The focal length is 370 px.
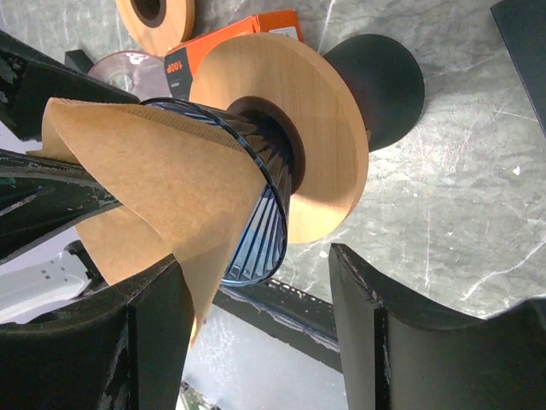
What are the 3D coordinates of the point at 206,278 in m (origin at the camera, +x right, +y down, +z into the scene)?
(-0.024, 0.027, 0.134)

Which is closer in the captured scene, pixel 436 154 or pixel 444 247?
pixel 436 154

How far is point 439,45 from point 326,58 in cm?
8.2

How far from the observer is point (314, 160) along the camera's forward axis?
0.189m

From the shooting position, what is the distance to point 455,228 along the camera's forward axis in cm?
31.2

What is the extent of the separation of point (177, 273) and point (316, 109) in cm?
10.2

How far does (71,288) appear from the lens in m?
0.558

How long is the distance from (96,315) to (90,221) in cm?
11.8

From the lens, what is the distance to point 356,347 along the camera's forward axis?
0.098m

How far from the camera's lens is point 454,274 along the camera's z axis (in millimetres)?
331

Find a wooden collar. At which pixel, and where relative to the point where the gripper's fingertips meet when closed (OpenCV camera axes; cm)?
(322, 120), offset (2.6, -5.8, 2.6)

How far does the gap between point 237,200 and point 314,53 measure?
0.265 feet

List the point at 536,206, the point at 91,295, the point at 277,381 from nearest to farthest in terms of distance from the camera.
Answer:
1. the point at 91,295
2. the point at 536,206
3. the point at 277,381

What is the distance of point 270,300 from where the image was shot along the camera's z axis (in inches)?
21.04

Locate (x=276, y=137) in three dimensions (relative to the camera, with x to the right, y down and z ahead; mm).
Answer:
(2, -33, 179)

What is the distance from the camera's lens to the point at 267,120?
18.6cm

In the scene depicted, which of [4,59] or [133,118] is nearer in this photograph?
[133,118]

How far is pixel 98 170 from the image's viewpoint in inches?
5.22
